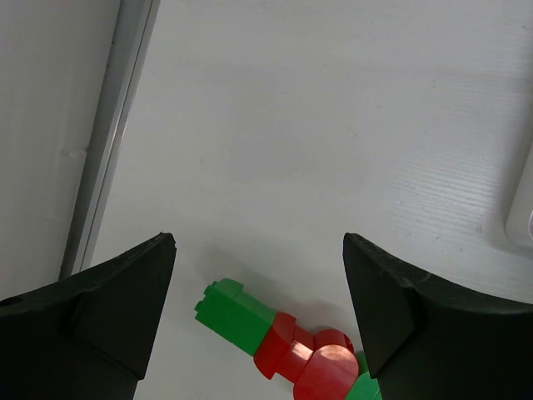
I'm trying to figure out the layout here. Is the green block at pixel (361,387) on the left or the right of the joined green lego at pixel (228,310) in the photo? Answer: right
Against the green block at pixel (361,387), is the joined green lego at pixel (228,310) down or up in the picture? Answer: up
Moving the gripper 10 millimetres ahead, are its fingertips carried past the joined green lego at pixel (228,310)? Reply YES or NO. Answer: NO
